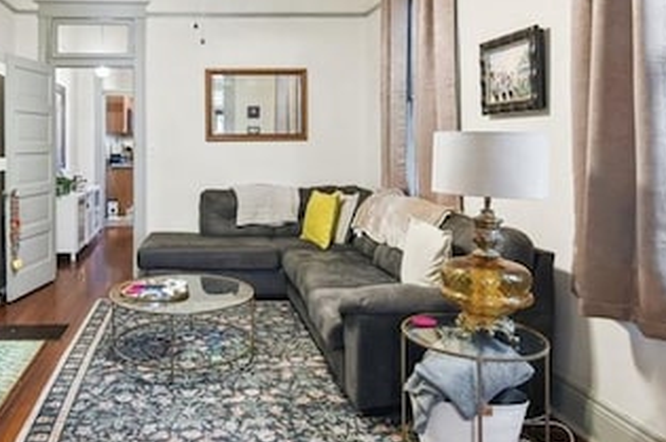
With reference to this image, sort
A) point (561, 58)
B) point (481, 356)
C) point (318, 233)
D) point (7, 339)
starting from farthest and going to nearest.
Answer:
1. point (318, 233)
2. point (7, 339)
3. point (561, 58)
4. point (481, 356)

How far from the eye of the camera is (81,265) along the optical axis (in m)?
5.99

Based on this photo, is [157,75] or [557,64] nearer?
[557,64]

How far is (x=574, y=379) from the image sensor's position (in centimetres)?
306

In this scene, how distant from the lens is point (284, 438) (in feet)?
8.70

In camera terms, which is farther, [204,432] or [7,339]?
[7,339]

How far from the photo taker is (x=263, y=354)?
142 inches

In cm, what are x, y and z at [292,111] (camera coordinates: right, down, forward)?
(-44, -113, 572)

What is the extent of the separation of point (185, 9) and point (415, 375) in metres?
4.19

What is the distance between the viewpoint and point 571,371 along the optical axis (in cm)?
308

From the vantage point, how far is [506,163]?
237 cm

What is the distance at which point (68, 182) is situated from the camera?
5.90 metres

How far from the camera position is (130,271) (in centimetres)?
581

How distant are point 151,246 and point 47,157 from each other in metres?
1.41

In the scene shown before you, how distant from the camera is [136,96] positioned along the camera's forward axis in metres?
5.24

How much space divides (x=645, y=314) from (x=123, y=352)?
105 inches

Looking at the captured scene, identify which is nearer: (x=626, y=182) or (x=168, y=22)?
(x=626, y=182)

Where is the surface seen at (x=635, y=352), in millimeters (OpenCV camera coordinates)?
(1156, 498, 2698)

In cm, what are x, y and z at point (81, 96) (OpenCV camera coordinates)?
(-377, -187, 777)

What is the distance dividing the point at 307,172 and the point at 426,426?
11.7 feet

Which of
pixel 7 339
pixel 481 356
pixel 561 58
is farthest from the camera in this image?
pixel 7 339

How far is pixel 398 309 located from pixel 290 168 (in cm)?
317

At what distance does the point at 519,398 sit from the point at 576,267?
588 mm
